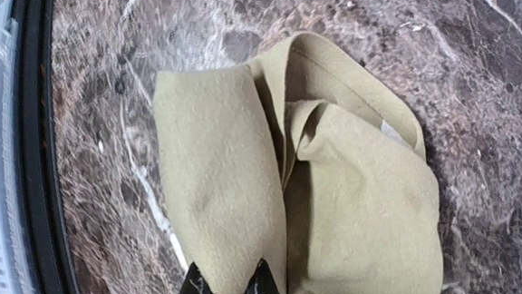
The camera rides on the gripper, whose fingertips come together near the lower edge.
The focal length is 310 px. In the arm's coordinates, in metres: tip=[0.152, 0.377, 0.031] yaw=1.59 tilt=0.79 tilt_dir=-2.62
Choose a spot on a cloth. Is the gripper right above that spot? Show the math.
Cloth: at (294, 167)
Going straight down, the gripper lands at: (227, 289)
Error right in the image ≈ 0.022 m
Error up in the image ≈ 0.041 m
Image right, in the arm's axes = (cos(yaw), sin(yaw)) = (cos(1.59), sin(1.59)) = (-0.019, 1.000)
Image up, in the arm's axes = (-sin(yaw), cos(yaw)) = (-1.000, -0.019)
Move = error right · image right + error up · image up = 0.022 · (-0.019, 1.000) + 0.041 · (-1.000, -0.019) = (-0.041, 0.021) m
Goal = tip + move = (0.152, 0.377) + (-0.041, 0.021) = (0.111, 0.398) m
Distance to move = √((-0.041)² + 0.021²) = 0.046 m
Lined up (within 0.02 m)? 0.046 ≥ 0.02, so no
